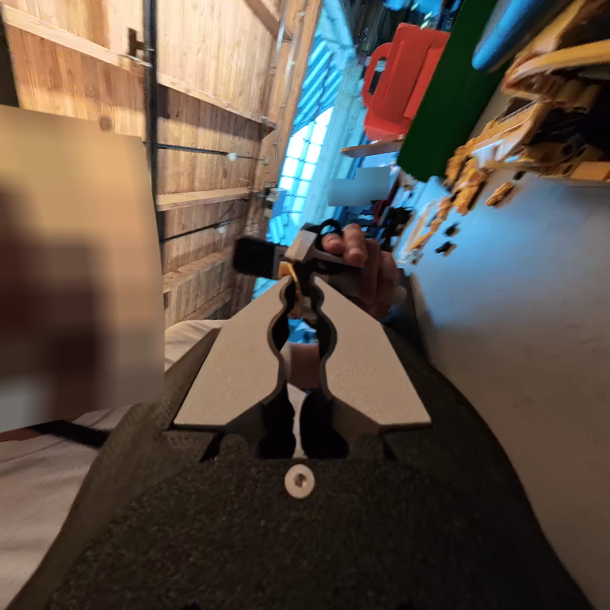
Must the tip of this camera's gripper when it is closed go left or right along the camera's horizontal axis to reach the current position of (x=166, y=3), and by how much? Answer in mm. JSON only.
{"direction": "left", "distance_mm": 1356}

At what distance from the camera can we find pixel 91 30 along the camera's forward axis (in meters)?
2.052

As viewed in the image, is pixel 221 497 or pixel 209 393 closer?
pixel 221 497

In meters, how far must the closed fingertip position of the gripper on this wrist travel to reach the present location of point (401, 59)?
1.104

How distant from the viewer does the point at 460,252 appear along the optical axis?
0.271m

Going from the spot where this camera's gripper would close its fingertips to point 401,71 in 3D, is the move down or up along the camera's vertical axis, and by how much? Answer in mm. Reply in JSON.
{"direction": "up", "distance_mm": 767}

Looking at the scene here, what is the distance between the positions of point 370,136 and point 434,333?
47.75 inches

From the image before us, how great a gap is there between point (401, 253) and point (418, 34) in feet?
2.561

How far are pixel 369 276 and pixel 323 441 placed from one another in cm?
15.3

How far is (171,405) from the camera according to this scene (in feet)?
0.223

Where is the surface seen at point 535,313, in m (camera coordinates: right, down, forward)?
(0.122, 0.005, 0.136)

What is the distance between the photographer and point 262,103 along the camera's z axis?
4583mm

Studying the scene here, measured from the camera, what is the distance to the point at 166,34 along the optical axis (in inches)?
103.05

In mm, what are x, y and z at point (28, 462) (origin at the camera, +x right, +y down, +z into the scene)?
(-336, 191, 311)

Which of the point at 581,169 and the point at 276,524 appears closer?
the point at 276,524

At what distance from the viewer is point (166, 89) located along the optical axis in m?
2.850

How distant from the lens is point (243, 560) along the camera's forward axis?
40mm

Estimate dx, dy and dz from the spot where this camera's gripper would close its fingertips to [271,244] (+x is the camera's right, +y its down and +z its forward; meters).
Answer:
(-0.039, -0.056, 0.148)

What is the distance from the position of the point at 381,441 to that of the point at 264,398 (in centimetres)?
3.1

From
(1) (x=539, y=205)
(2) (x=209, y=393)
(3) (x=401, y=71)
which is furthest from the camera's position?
(3) (x=401, y=71)

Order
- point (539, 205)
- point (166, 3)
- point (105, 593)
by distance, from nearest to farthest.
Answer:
point (105, 593), point (539, 205), point (166, 3)

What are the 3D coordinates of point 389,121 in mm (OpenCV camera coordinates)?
(304, -659, 919)

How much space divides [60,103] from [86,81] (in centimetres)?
30.9

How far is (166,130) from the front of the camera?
308.0cm

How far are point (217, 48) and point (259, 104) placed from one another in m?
1.326

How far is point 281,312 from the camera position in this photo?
103 mm

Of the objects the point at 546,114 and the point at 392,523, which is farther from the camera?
the point at 546,114
